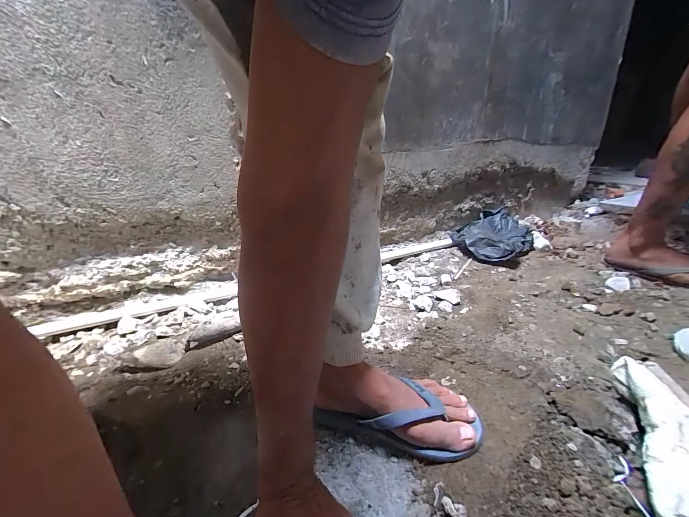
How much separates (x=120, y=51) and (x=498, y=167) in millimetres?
1159

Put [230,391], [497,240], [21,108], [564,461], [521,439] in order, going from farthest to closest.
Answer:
[497,240] → [21,108] → [230,391] → [521,439] → [564,461]

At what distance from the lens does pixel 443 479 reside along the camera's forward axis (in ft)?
1.227

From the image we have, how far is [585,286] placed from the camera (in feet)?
2.796

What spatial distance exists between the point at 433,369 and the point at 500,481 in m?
0.185

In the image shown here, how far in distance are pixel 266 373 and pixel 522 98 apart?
1325 millimetres

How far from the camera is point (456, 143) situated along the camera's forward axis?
102.8 centimetres

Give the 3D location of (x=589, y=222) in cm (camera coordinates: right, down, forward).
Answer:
(114.5, -16.9, 141.4)

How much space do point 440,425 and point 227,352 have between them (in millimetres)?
418

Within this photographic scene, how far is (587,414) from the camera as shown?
406mm

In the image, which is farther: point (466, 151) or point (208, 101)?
point (466, 151)

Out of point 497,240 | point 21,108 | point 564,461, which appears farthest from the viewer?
point 497,240

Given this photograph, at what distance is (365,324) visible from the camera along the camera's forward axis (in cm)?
39.5

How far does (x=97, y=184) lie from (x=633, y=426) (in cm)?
102.3

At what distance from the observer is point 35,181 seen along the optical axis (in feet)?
2.048

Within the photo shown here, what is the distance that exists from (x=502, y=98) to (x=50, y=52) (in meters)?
1.231

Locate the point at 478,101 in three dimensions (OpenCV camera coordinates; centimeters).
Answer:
(45.8, -53.8, 103.4)

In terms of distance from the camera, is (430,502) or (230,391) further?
(230,391)

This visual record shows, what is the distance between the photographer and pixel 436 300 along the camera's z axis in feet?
2.546

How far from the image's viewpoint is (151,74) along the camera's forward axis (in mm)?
640

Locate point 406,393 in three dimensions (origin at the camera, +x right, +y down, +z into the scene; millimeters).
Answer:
(87, 189, 425)

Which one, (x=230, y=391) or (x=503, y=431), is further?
(x=230, y=391)

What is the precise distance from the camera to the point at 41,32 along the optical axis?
560 millimetres
